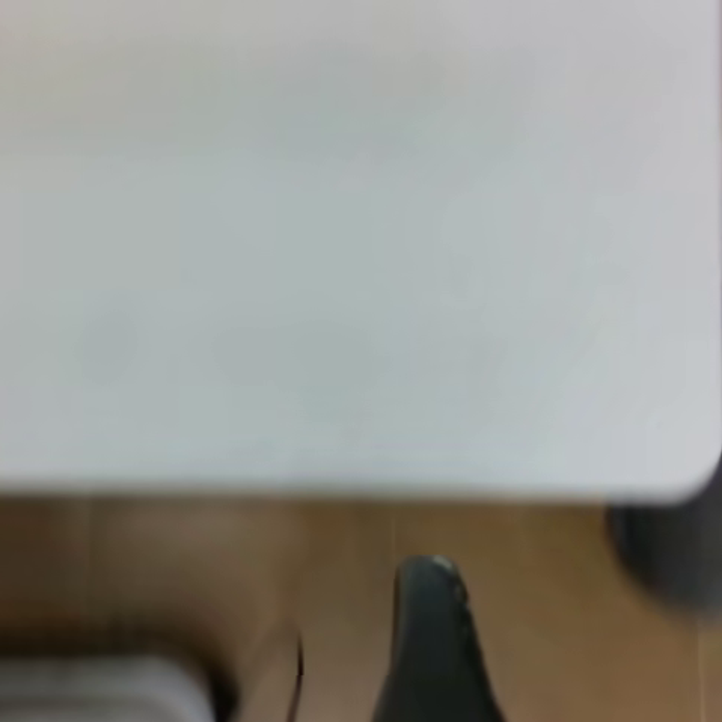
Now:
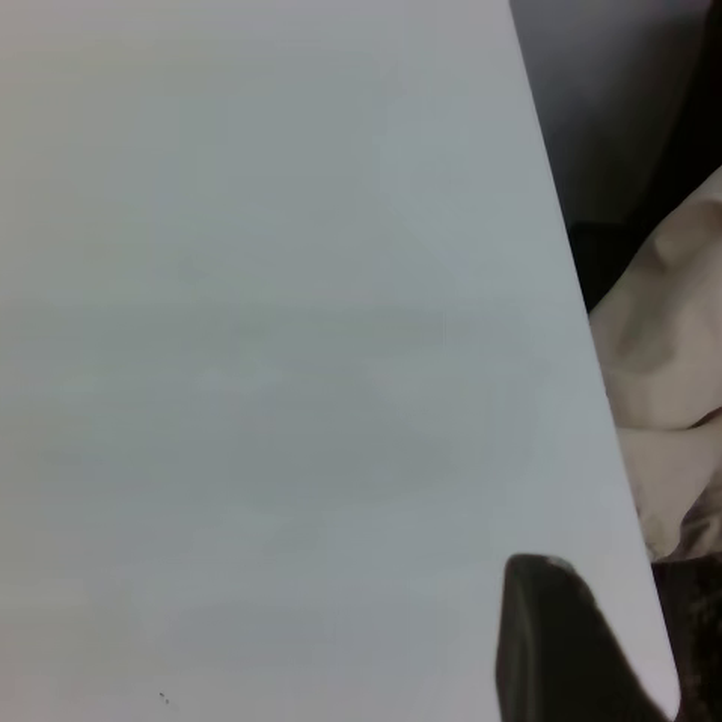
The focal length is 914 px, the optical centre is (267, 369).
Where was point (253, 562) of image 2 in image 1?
[281, 285]
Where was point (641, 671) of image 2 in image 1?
[687, 422]
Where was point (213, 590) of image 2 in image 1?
[235, 313]
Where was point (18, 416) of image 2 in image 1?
[11, 93]
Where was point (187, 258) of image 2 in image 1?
out of view
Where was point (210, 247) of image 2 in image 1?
out of view
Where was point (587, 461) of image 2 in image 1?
[675, 187]
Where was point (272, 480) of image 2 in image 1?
[307, 191]
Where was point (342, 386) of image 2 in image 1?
[400, 77]
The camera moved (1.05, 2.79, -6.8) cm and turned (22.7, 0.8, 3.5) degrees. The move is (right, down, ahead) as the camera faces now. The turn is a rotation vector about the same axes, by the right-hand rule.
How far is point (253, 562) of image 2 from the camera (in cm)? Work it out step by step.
Match in image 1: (281, 285)
Lens distortion: small
Corrected for the turn = (281, 285) rotated by (-22.7, -0.8, -3.5) degrees = (275, 656)
Shift in y = 656 - 562 = 94 px
Pixels from centre = 656 - 369 = 287 px
Depth = (focal length * move down - pixels from centre * move ahead) / shift = (914 * 2.79 - 287 * (-6.8)) / 94 = (2550.06 - (-1951.6)) / 94 = 4501.66 / 94 = 47.9 cm
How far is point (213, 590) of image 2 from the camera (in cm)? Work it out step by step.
Match in image 1: (235, 313)
Lens distortion: small
Corrected for the turn = (235, 313) rotated by (-22.7, -0.8, -3.5) degrees = (228, 690)
Shift in y = 690 - 590 = 100 px
Pixels from centre = 690 - 369 = 321 px
Depth = (focal length * move down - pixels from centre * move ahead) / shift = (914 * 2.79 - 321 * (-6.8)) / 100 = (2550.06 - (-2182.8)) / 100 = 4732.86 / 100 = 47.3 cm
